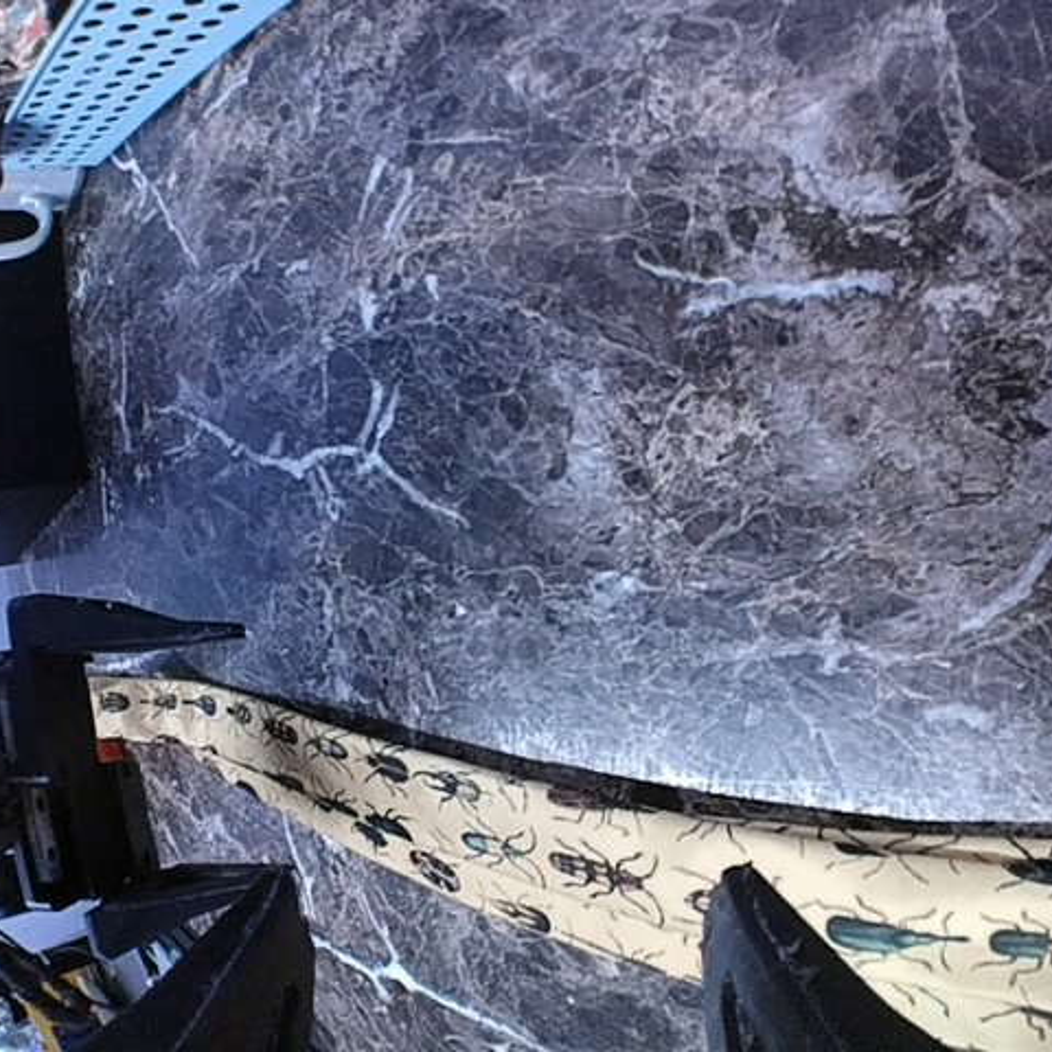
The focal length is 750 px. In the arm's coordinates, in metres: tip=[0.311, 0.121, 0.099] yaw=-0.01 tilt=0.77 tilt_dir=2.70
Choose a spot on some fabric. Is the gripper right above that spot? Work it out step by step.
Fabric: at (1011, 943)
Spot straight below the gripper: (768, 710)
Offset right in the picture ≈ 0.067 m
Offset up in the picture ≈ -0.038 m
Picture right, in the arm's axes = (cos(yaw), sin(yaw)) = (cos(-0.01), sin(-0.01)) = (1.000, -0.010)
Picture up, in the arm's axes = (-sin(yaw), cos(yaw)) = (0.010, 1.000)
Move = offset right · picture right + offset up · picture up = 0.067 · (1.000, -0.010) + (-0.038) · (0.010, 1.000) = (0.067, -0.039) m
Goal = tip + move = (0.311, 0.121) + (0.067, -0.039) = (0.378, 0.082) m
Length of the move = √(0.067² + (-0.039)²) = 0.078 m
Lined up (within 0.02 m)? 0.078 ≥ 0.02, so no
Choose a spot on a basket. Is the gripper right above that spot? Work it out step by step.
Basket: at (119, 55)
Spot straight below the gripper: (768, 710)
Offset right in the picture ≈ -0.254 m
Offset up in the picture ≈ 0.232 m
Picture right, in the arm's axes = (cos(yaw), sin(yaw)) = (cos(-0.01), sin(-0.01)) = (1.000, -0.010)
Picture up, in the arm's axes = (-sin(yaw), cos(yaw)) = (0.010, 1.000)
Move = offset right · picture right + offset up · picture up = -0.254 · (1.000, -0.010) + 0.232 · (0.010, 1.000) = (-0.252, 0.235) m
Goal = tip + move = (0.311, 0.121) + (-0.252, 0.235) = (0.059, 0.356) m
Length of the move = √((-0.252)² + 0.235²) = 0.345 m
Lined up (within 0.02 m)? 0.345 ≥ 0.02, so no
